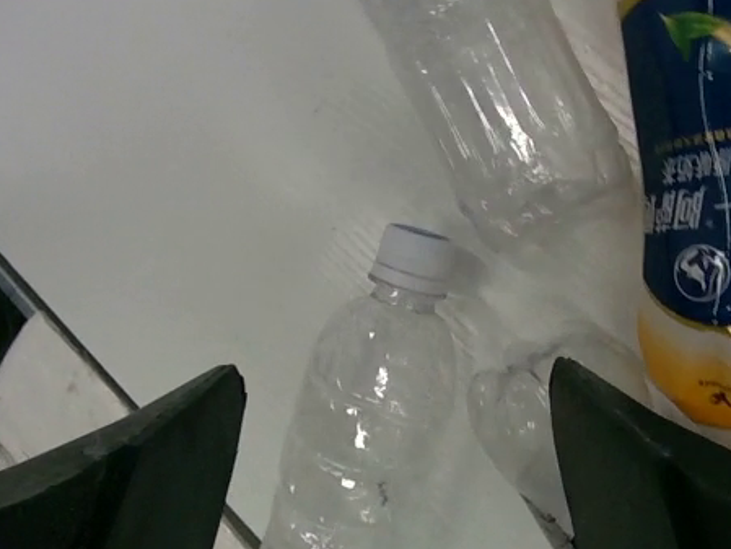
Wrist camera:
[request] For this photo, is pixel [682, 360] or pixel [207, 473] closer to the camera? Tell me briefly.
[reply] Pixel [207, 473].
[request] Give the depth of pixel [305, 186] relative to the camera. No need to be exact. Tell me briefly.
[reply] 31 cm from the camera.
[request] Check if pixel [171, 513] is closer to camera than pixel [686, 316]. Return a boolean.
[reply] True
